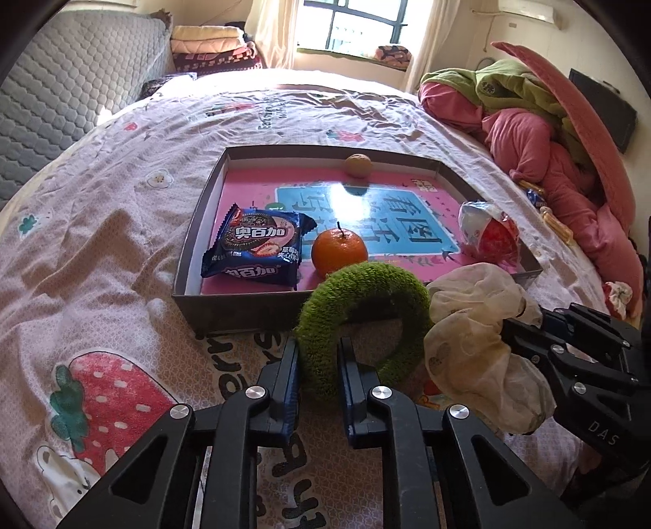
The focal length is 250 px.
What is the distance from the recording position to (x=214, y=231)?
0.199 metres

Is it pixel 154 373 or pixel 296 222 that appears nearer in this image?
pixel 154 373

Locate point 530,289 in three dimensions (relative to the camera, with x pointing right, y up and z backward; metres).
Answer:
(0.231, -0.011, -0.206)

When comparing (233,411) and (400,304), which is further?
(400,304)

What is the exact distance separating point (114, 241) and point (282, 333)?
0.184 m

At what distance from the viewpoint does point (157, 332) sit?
0.439ft

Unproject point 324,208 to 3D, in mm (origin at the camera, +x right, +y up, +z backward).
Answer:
(2, 68, -237)

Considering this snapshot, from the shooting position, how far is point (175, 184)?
23.8cm

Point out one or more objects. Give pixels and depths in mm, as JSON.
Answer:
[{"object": "shallow grey box", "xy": [191, 261], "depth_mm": 151}, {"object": "tangerine", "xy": [339, 253], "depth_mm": 160}, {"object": "bed", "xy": [122, 252], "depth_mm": 172}, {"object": "green fuzzy scrunchie", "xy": [362, 322], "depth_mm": 158}, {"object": "blue biscuit packet", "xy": [256, 252], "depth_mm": 154}]

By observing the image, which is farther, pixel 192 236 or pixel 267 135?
pixel 267 135

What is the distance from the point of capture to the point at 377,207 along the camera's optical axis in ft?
0.824

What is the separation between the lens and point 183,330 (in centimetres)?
13.8

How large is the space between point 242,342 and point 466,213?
0.725 ft

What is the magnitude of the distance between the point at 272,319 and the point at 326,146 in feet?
0.801

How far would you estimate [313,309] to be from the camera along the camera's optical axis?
0.106m

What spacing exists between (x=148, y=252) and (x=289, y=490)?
201 millimetres

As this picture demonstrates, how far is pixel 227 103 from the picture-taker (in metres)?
0.462

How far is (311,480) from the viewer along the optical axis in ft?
0.322
